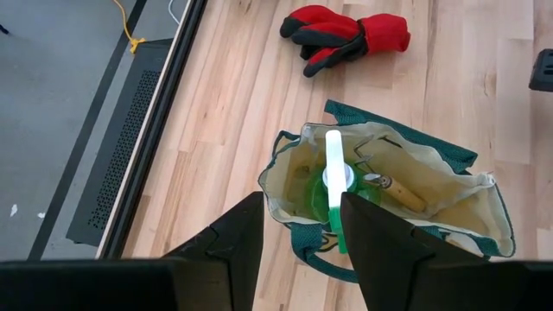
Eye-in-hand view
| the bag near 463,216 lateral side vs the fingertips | Right. |
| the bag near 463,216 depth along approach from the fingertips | 0.111 m. |
